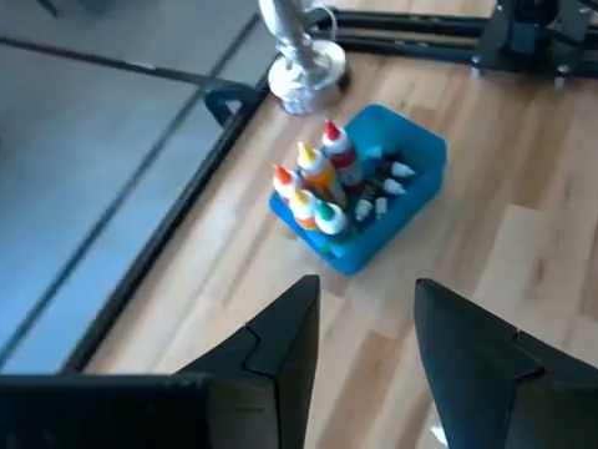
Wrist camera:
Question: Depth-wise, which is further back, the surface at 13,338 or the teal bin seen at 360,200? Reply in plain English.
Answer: The more distant is the surface at 13,338.

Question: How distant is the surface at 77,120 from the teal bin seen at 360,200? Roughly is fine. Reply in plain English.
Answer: Just about 8 ft.

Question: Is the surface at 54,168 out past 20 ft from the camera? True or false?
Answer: false

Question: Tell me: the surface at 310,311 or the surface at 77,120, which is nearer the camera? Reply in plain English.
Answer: Going with the surface at 310,311.

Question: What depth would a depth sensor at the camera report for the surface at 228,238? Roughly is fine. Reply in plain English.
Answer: Maybe 2 ft.

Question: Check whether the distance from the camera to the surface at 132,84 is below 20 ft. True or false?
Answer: true

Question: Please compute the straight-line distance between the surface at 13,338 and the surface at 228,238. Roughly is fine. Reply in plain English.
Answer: Approximately 6 ft.

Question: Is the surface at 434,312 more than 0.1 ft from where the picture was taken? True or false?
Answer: true

